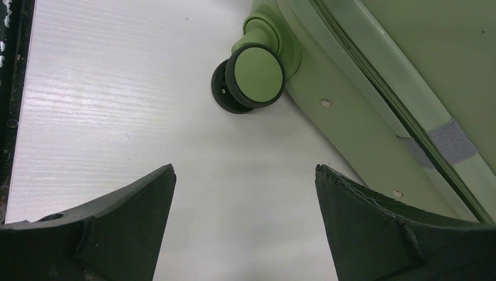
Q1. Measured horizontally, which is nearer the left border of the photo: the caster wheel @ <248, 78> or the zip @ <414, 128>?
A1. the caster wheel

Q2. In this photo, which way should my eyes move to go from the zip @ <414, 128> to the caster wheel @ <248, 78>, left or right?
A2. left

Q3. If this photo were rotated a quarter turn clockwise, which part would the sage-green suitcase @ <381, 64> end up in, top or bottom?
A3. bottom

